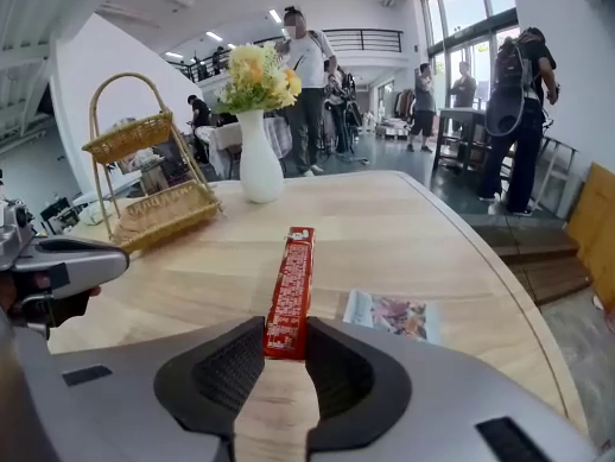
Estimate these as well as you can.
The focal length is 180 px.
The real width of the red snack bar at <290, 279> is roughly 0.025m.
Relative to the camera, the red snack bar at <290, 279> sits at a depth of 0.127m.
